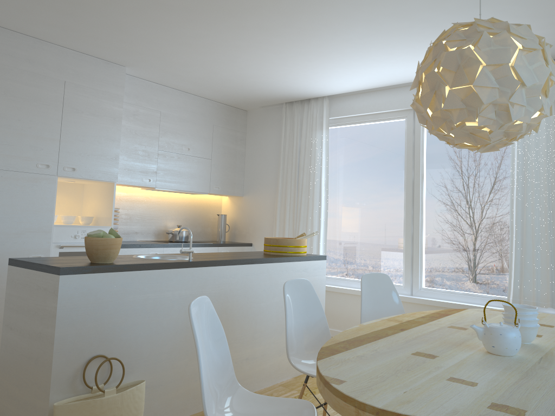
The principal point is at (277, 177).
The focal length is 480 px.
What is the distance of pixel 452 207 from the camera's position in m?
4.69

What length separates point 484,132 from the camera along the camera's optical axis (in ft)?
6.88

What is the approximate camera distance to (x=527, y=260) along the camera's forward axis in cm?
405

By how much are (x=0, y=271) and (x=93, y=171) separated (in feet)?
3.73

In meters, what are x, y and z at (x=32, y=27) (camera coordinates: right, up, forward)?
(-1.98, 1.21, 3.87)

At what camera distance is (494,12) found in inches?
129

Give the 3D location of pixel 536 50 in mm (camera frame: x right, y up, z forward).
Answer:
(1102, 543, 2038)

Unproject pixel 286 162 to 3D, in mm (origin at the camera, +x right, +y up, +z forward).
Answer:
(109, 183, 5859)

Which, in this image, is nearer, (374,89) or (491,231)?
(491,231)

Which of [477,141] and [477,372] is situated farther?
[477,141]

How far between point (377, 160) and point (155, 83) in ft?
8.50

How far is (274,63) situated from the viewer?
14.7 feet

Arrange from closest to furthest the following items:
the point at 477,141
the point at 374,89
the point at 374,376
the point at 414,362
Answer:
the point at 374,376, the point at 414,362, the point at 477,141, the point at 374,89

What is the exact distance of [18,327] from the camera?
259cm

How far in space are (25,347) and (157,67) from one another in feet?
9.84

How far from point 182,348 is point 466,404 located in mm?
2005

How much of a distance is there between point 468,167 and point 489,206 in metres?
0.42

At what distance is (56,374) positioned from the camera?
2343 mm

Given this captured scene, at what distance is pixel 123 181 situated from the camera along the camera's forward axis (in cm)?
494

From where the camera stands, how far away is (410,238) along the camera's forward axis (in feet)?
16.1

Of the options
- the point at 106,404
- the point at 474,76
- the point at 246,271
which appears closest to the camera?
the point at 474,76

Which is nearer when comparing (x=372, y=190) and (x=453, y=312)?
(x=453, y=312)

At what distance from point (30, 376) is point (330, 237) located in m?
3.62
